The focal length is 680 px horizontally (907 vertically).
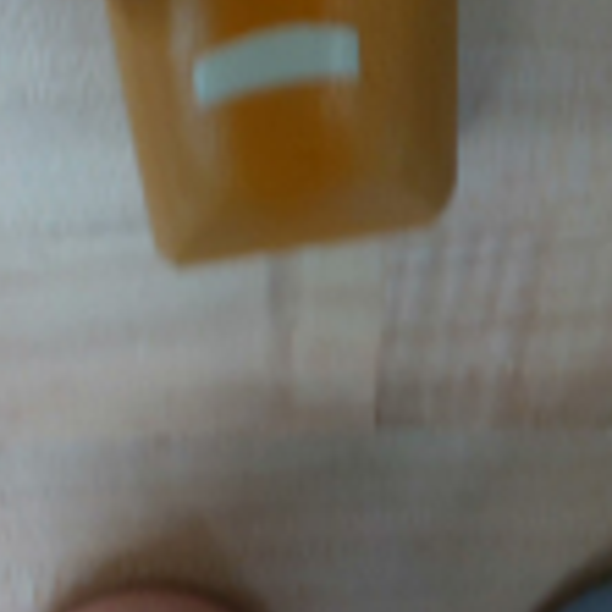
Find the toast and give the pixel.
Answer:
(289,90)

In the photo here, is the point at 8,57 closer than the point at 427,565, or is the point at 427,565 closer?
the point at 8,57

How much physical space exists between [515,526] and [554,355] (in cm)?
3.1

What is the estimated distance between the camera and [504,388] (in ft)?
0.436

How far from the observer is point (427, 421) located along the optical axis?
0.441 feet

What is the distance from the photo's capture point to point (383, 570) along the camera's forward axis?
0.148 meters

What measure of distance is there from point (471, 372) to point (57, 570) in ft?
0.302

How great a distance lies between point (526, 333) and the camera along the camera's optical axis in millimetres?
128

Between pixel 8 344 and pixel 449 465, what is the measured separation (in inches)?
3.40

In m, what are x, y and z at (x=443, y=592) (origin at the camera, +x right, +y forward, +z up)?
(0.030, 0.151, -0.047)

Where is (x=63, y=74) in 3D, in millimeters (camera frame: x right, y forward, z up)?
(-38, 108, 27)

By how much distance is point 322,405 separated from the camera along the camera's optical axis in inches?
5.21

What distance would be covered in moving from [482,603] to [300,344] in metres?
0.065

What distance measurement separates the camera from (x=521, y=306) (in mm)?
126

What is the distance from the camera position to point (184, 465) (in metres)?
0.137

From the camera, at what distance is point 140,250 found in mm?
119
